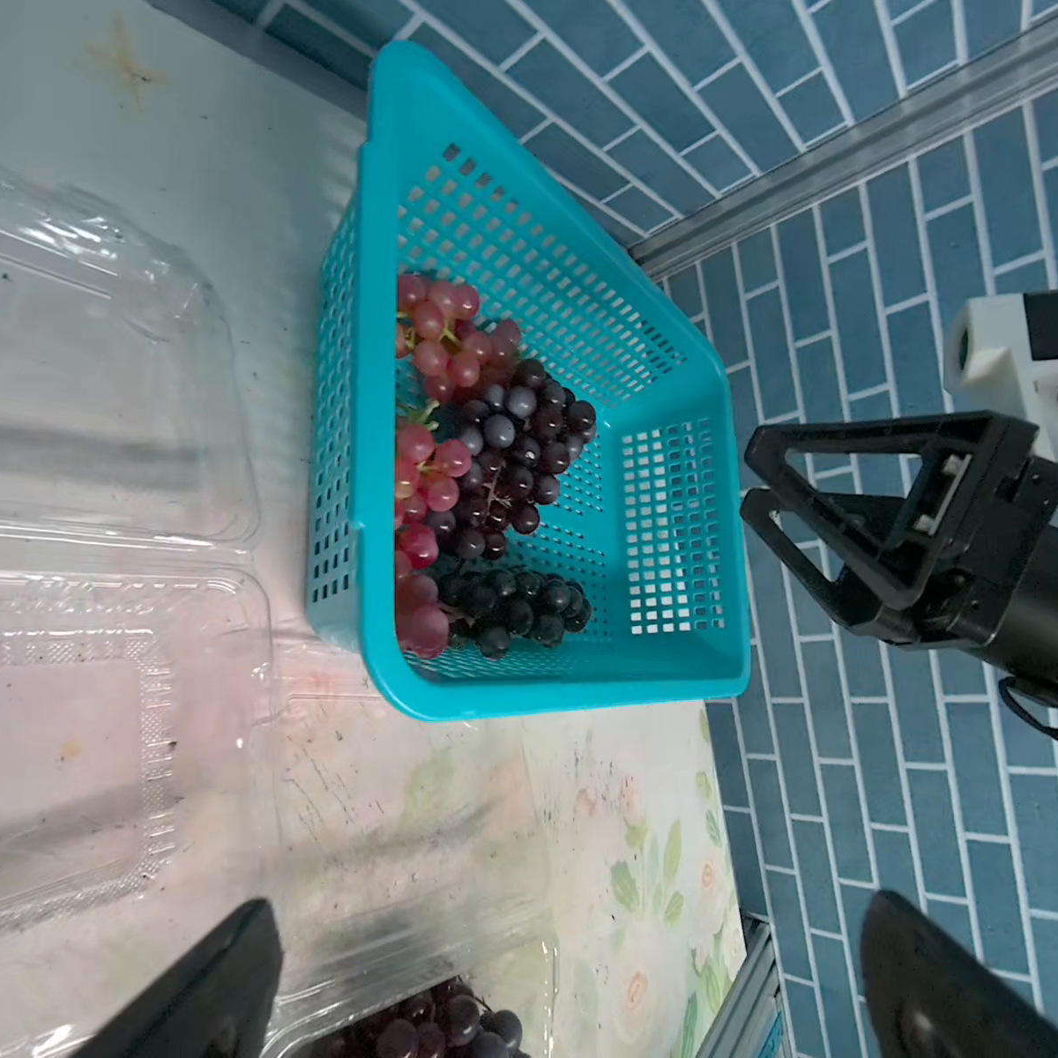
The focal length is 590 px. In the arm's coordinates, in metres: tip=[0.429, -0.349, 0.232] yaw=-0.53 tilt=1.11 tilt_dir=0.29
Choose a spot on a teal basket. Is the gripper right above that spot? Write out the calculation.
Teal basket: pixel (457, 211)
Going straight down, the gripper lands at: (96, 804)
Error right in the picture ~ 0.091 m
Error up in the picture ~ 0.274 m
Picture right, in the arm's axes = (cos(yaw), sin(yaw)) = (cos(-0.53), sin(-0.53)) = (0.863, -0.506)
Picture up, in the arm's axes = (-sin(yaw), cos(yaw)) = (0.506, 0.863)
Move = error right * picture right + error up * picture up = 0.091 * (0.863, -0.506) + 0.274 * (0.506, 0.863) = (0.217, 0.190) m
New position = tip + move = (0.429, -0.349) + (0.217, 0.190) = (0.646, -0.159) m
Distance to move = sqrt(0.217**2 + 0.190**2) = 0.288 m
Lined up (within 0.02 m)? 0.288 >= 0.02, so no
